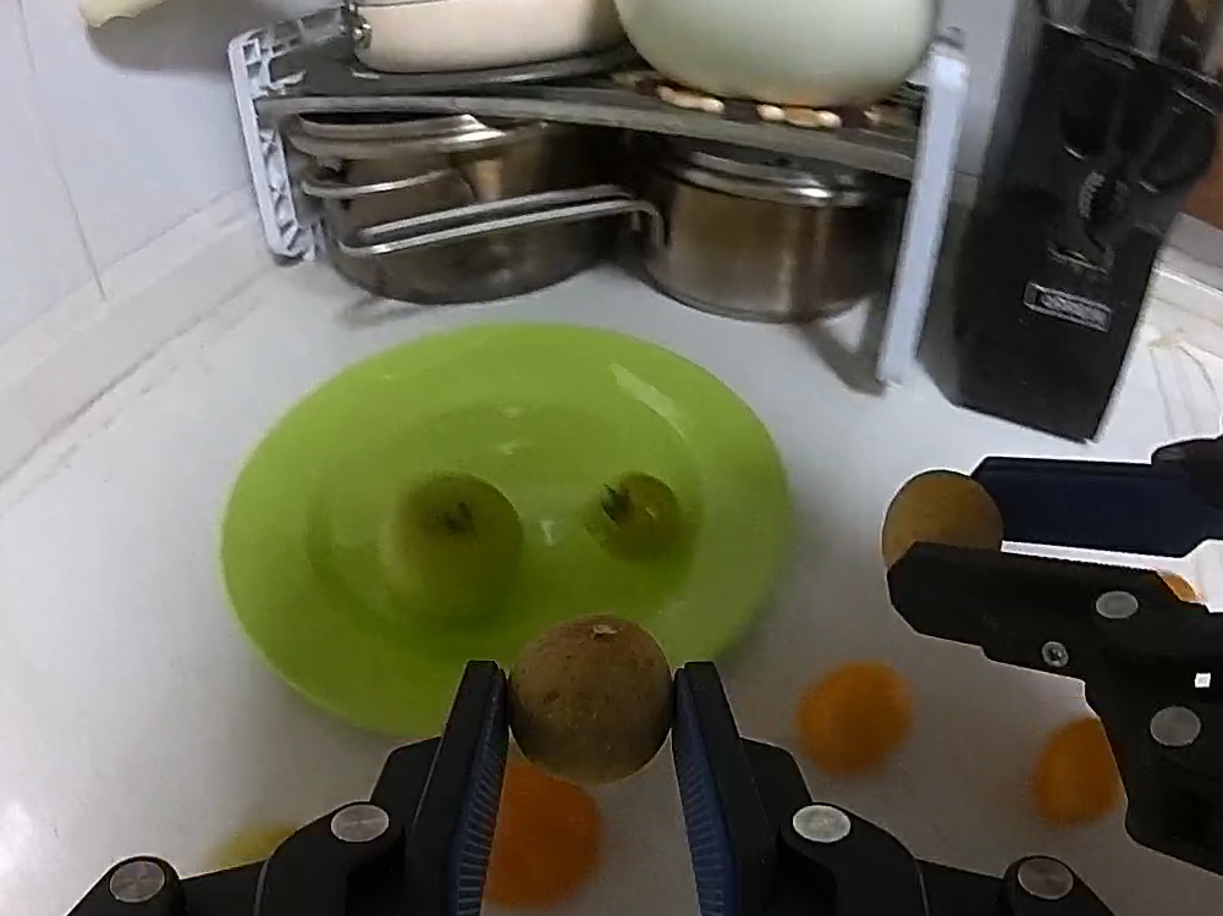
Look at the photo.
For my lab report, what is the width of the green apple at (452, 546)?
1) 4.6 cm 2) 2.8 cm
1) 4.6 cm
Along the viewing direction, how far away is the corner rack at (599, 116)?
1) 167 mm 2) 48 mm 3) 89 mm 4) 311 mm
4) 311 mm
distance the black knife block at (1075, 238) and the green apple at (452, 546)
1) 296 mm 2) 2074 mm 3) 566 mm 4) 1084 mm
1) 296 mm
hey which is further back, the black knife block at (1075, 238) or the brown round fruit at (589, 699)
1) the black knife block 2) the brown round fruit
1) the black knife block
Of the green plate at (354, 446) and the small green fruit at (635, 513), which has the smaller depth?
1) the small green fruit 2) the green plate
1) the small green fruit
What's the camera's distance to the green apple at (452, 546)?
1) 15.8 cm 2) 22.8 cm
2) 22.8 cm
